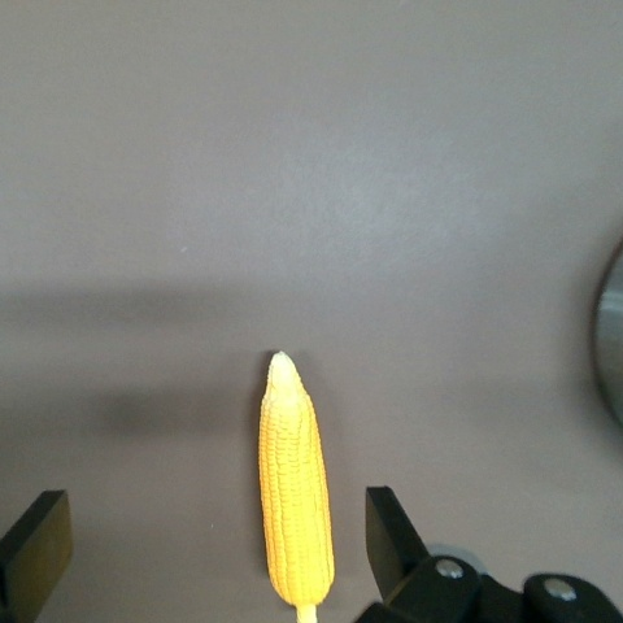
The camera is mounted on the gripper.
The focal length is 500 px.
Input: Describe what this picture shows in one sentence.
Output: A yellow ear of corn lies on a plain grey surface between the dark jaws of a gripper, with part of a round metallic object at the right edge.
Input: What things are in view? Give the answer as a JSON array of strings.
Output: ["yellow ear of corn", "black gripper jaws", "round metallic object", "grey surface"]
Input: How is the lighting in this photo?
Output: The light is soft and fairly dim, with a faint sheen and blurry shadows on the surface.
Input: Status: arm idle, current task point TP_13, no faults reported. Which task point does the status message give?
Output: TP_13
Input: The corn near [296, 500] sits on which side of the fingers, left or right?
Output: Right
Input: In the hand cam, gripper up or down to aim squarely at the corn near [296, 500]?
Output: Down
